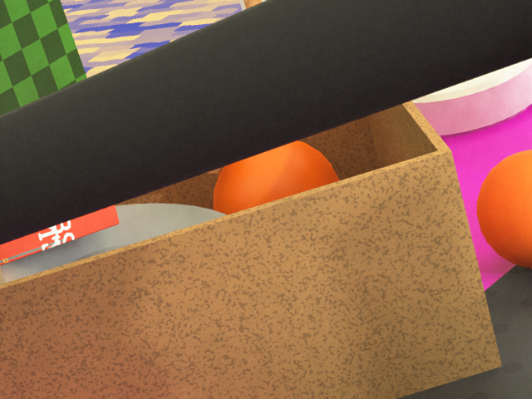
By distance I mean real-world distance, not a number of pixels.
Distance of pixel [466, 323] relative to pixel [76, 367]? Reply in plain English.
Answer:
About 19.2 cm apart.
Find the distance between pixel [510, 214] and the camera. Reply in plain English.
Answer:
It's about 67.8 cm away.
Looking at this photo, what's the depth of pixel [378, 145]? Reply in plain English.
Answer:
It's about 83.0 cm away.
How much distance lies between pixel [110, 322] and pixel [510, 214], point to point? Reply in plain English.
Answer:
I get 22.6 cm.
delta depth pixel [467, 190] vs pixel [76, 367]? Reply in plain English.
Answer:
The gap is 23.0 cm.
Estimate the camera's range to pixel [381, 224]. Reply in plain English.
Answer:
Approximately 59.6 cm.
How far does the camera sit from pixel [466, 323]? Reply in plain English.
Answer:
Its depth is about 62.1 cm.
